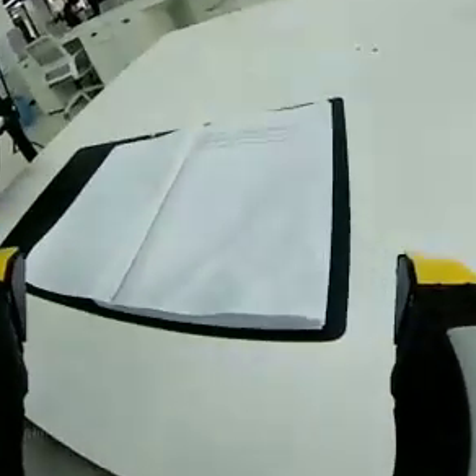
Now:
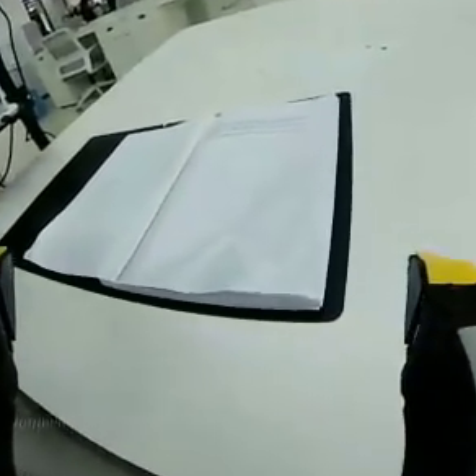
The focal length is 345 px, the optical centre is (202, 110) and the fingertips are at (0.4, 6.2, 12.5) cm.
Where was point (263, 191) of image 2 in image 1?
[258, 205]
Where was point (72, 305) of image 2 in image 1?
[68, 326]
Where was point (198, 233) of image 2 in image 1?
[193, 251]
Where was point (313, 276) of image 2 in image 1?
[314, 294]
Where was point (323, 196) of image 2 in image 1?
[319, 208]
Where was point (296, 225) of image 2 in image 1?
[294, 241]
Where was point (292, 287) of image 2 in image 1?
[293, 307]
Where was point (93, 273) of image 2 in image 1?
[88, 293]
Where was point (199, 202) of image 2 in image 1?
[193, 217]
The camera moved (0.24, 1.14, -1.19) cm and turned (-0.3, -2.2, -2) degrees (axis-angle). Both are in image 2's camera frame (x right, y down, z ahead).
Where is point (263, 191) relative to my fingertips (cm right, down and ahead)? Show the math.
Match in image 1: (258, 205)
Lens distortion: too large to triangulate
Depth ≈ 33.2 cm
Right of the camera ≈ 6.0 cm
Down from the camera ≈ 8.1 cm
From the fingertips = (right, down, depth) - fingertips = (6.0, 8.1, 33.2) - (0.4, 6.2, 12.5) = (5.6, 1.9, 20.7) cm
Would the fingertips close on that exact spot? no
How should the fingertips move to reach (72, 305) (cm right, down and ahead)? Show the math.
Match in image 1: (68, 326)
Lens distortion: too large to triangulate
Depth ≈ 29.2 cm
Right of the camera ≈ -13.2 cm
Down from the camera ≈ 19.9 cm
From the fingertips = (right, down, depth) - fingertips = (-13.2, 19.9, 29.2) - (0.4, 6.2, 12.5) = (-13.6, 13.7, 16.7) cm
Would the fingertips close on that exact spot? no
